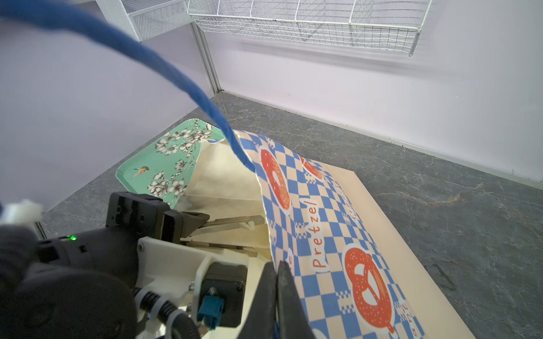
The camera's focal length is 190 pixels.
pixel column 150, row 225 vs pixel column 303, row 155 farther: pixel column 303, row 155
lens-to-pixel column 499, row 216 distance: 385 mm
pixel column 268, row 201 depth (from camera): 117 mm
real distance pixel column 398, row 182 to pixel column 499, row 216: 183 mm
